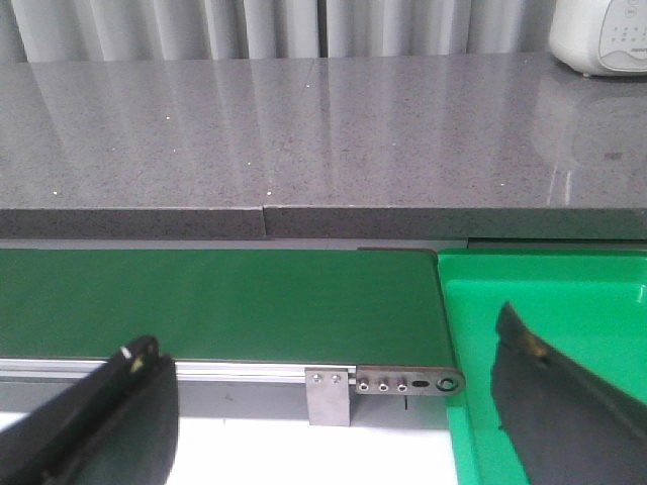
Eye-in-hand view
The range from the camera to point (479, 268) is 21.8 inches.
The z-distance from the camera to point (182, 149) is 26.9 inches.
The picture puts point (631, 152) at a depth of 24.1 inches.
